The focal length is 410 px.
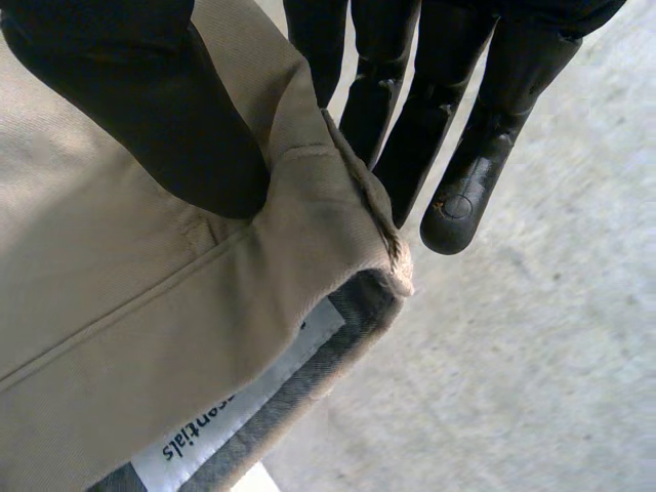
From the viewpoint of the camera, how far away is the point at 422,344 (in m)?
0.682

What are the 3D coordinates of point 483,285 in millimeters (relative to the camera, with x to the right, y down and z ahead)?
(264, 71, 671)

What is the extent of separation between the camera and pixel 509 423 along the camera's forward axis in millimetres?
639

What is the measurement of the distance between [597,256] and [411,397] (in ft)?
1.229

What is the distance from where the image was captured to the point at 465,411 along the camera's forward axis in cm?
65.5

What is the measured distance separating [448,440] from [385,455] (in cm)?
10.7

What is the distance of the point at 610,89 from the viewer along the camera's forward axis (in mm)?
657

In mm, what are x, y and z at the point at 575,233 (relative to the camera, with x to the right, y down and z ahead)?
(406, -15, 647)

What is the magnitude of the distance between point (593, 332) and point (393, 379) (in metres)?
0.325

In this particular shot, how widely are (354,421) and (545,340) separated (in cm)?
34.2

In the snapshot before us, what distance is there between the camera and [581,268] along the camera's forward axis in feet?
2.098

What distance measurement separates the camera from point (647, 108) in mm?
643

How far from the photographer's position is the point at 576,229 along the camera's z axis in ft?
2.124

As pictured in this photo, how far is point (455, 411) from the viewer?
65.9 centimetres

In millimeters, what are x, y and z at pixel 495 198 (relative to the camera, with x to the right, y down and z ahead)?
(289, -75, 679)

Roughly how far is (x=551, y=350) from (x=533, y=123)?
37.5cm

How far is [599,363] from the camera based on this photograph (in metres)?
0.620

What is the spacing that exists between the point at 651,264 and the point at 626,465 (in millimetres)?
304
